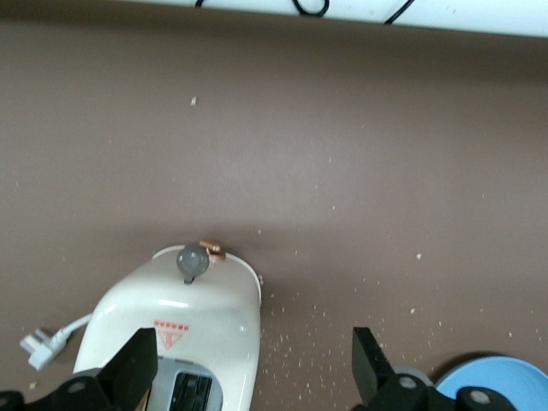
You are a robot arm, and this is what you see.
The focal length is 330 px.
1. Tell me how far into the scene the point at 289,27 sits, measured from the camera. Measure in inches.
15.3 inches.
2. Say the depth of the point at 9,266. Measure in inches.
14.6 inches.
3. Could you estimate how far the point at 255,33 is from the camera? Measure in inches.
15.2 inches.
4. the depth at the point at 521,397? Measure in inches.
16.6 inches.
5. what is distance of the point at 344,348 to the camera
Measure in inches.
16.0 inches.
